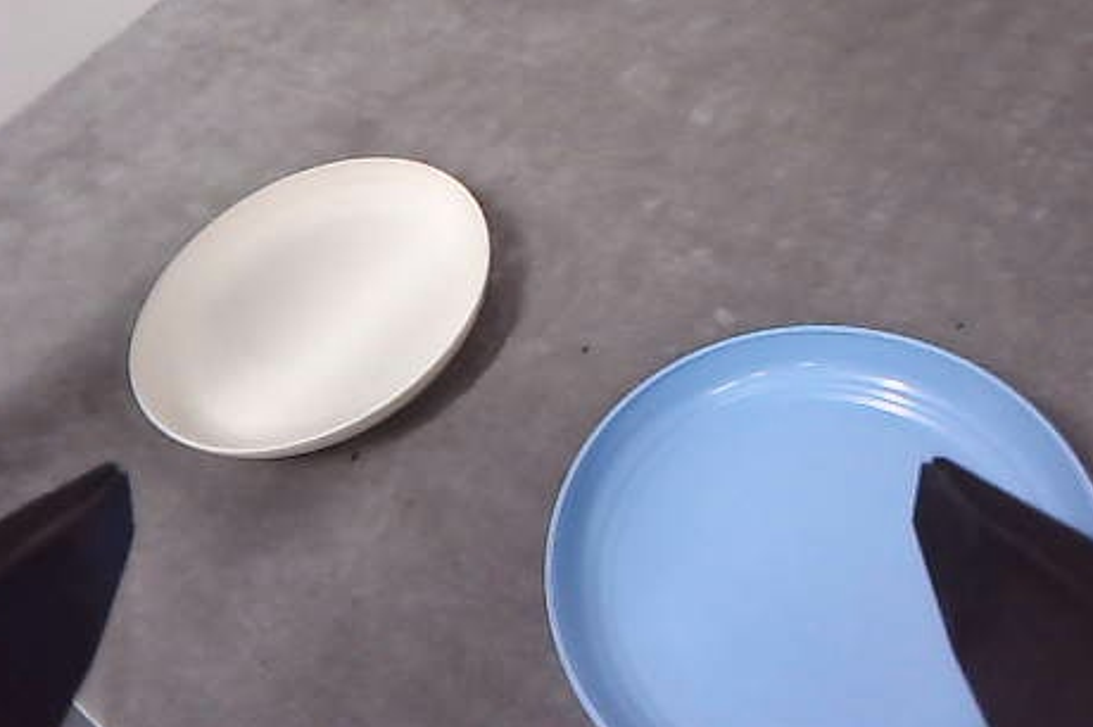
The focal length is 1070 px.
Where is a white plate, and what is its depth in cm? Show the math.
Position in the image: (317, 300)
Edge pixels: (134, 398), (485, 223)
Size in pixels = sqrt((485 - 134)**2 + (398 - 223)**2) = 392 px
True size ~ 19.8 cm
Depth = focal length * true size / size in pixels = 1070 * 19.8 / 392 = 54.0 cm
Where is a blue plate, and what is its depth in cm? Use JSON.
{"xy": [825, 564], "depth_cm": 40.4}
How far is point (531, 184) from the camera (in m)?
0.606
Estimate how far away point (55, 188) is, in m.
0.744
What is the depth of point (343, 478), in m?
0.505
